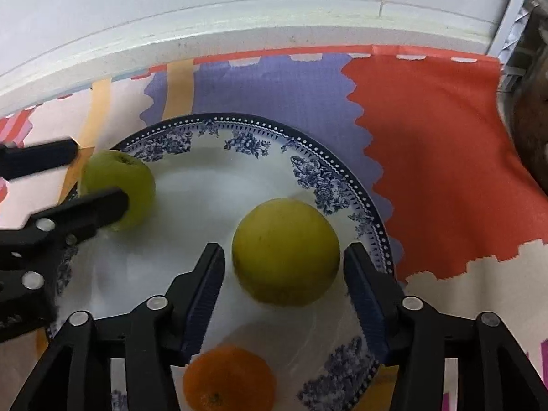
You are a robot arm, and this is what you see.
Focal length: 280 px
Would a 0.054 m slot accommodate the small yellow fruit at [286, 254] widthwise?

yes

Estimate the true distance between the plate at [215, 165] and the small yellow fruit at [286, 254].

About 0.100 m.

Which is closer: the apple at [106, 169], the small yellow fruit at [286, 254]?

Closer: the small yellow fruit

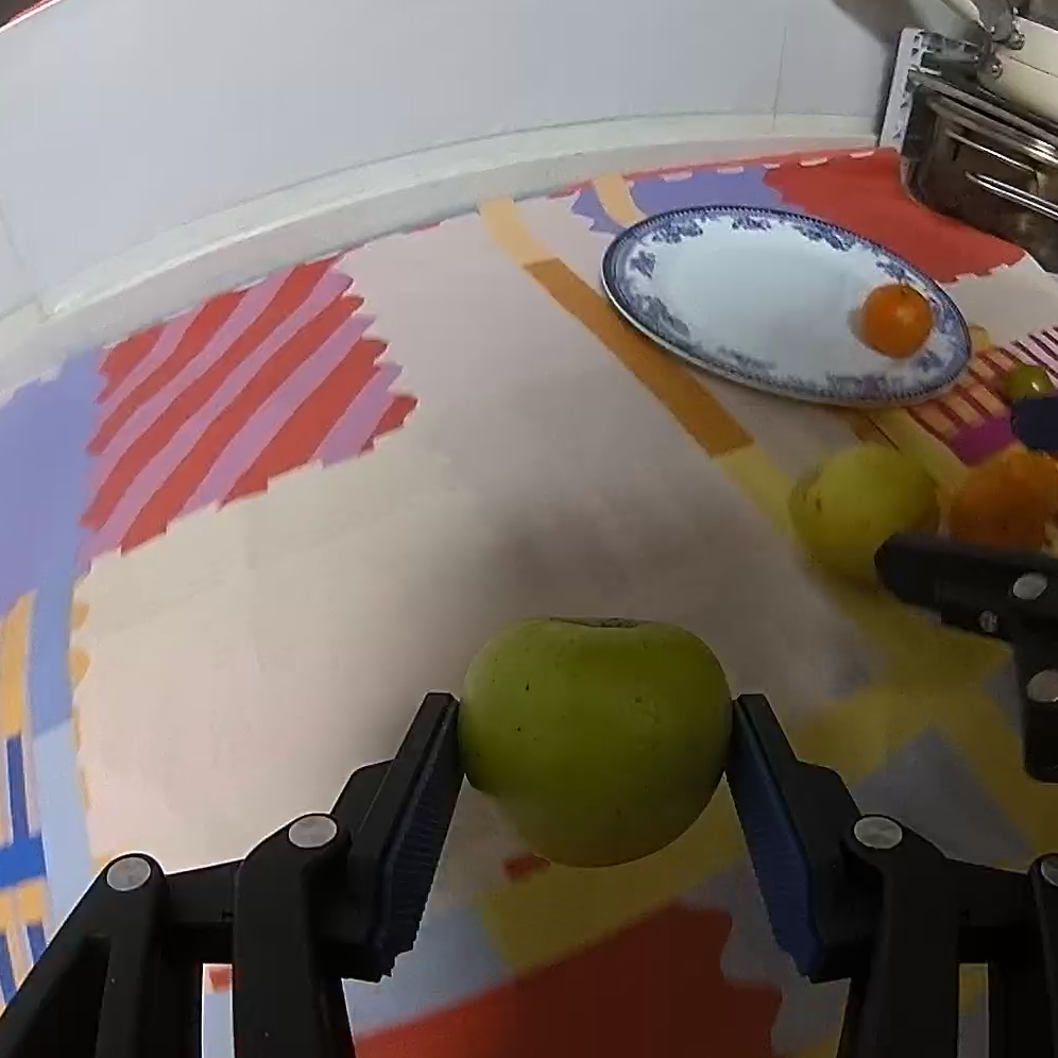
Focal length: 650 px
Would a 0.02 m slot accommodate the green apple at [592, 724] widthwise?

no

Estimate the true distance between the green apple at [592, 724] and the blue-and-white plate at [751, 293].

About 0.329 m.

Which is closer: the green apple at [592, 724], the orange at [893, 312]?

Closer: the green apple

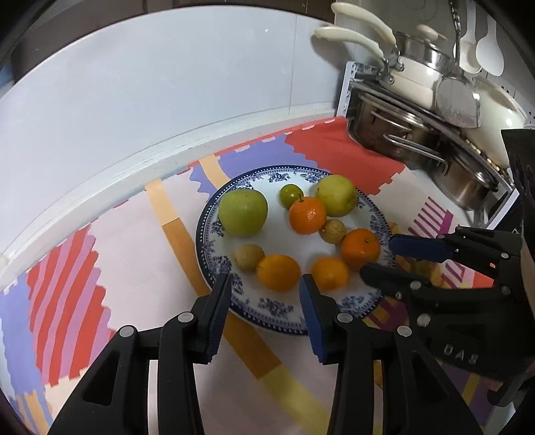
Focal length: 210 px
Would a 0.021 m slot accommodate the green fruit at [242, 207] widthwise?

no

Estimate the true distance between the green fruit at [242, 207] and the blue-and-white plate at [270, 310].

About 0.096 m.

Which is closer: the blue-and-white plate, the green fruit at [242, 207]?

Closer: the blue-and-white plate

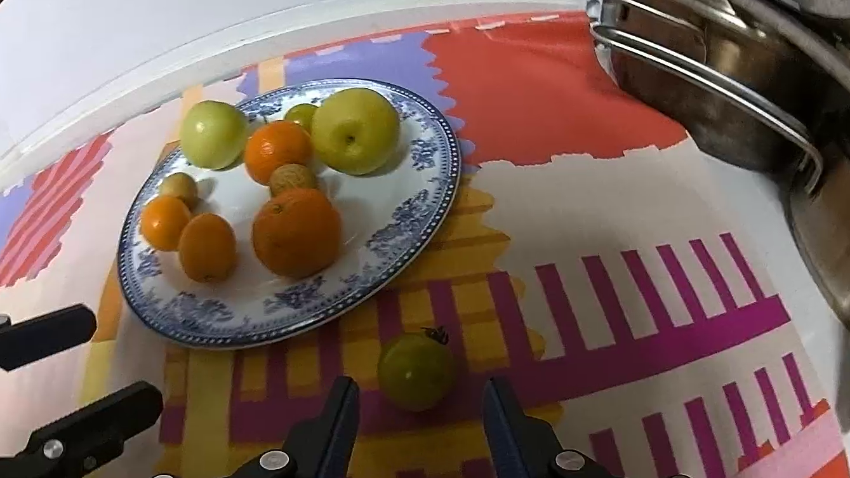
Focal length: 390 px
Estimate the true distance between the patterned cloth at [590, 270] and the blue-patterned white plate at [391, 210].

About 0.100 m.

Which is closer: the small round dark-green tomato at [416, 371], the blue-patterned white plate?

Closer: the small round dark-green tomato

